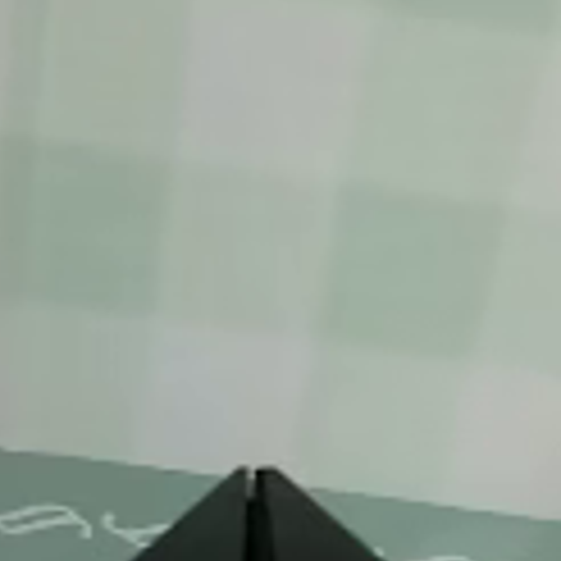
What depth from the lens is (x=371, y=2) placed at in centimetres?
25.9

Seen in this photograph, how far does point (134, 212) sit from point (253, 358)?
51 mm

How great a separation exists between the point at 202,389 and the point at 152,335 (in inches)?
0.82

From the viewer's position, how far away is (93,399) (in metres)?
0.284

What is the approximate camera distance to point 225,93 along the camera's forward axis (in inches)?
10.37

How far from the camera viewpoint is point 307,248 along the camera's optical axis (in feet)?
0.904

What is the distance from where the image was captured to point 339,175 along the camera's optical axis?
27.1cm

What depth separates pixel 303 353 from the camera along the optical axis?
283 mm

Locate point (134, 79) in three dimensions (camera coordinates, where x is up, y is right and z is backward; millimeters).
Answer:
(50, -37, -261)

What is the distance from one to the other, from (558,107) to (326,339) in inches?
3.33

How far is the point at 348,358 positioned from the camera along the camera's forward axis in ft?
0.933

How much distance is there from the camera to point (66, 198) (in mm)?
267

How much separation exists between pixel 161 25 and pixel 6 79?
0.135 feet

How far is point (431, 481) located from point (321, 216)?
8.1cm

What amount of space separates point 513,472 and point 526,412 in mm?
18

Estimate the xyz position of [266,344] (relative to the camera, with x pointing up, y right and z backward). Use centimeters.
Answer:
(-1.7, -0.4, -28.1)

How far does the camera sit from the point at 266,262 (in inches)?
10.83

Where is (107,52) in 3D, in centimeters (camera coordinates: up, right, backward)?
(5.7, -4.3, -25.9)
